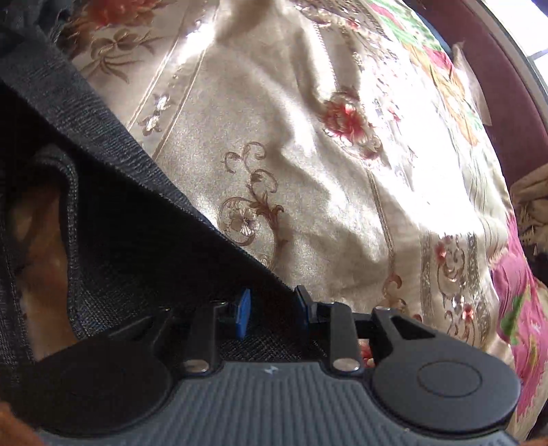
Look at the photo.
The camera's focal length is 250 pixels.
### Find the distance between pixel (x=440, y=417) and the camera. Answer in centimeters. Number only.
3.2

### Order pixel (x=321, y=312) and pixel (x=334, y=347) by distance to the camera: which is closest?
pixel (x=334, y=347)

### Order pixel (x=92, y=200) and pixel (x=391, y=226) by distance to the camera: which is closest?
pixel (x=92, y=200)

### Which of pixel (x=318, y=332) and pixel (x=379, y=260) is at the greater distance from the camera?
pixel (x=379, y=260)

